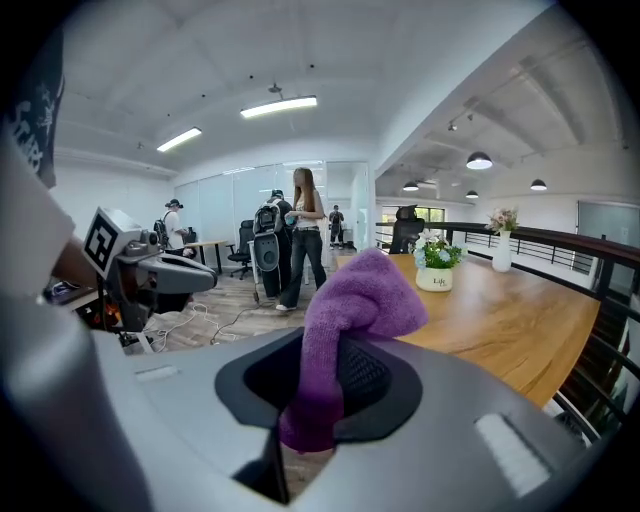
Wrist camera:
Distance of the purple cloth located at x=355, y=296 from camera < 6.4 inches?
Yes.
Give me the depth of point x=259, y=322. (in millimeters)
1484 millimeters.
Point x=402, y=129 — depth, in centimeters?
164.9 centimeters.
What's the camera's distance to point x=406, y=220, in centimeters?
149.7 centimeters.
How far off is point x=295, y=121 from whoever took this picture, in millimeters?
2653 millimeters.
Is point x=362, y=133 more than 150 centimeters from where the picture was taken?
Yes.
